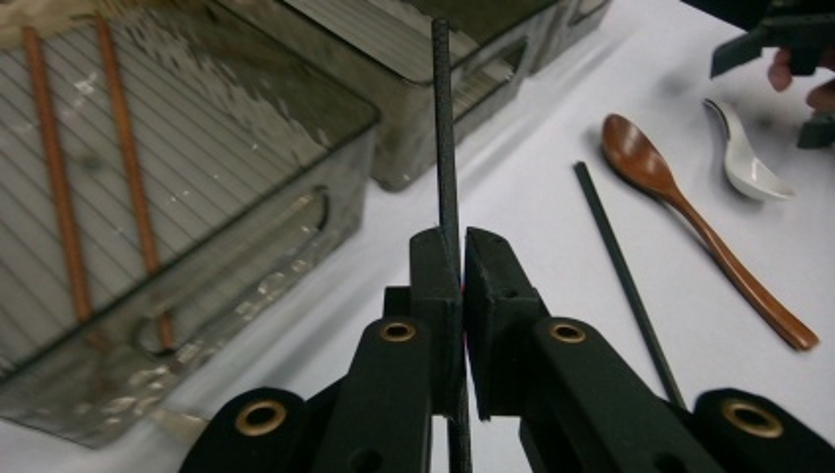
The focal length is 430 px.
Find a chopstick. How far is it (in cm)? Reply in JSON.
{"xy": [648, 332], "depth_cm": 22.8}
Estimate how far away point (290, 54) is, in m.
0.190
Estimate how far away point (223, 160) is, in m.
0.240
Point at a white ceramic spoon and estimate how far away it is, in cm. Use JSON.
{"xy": [753, 178], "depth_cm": 30.6}
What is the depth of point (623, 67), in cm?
38.4
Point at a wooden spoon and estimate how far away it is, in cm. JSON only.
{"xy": [633, 156], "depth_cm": 29.2}
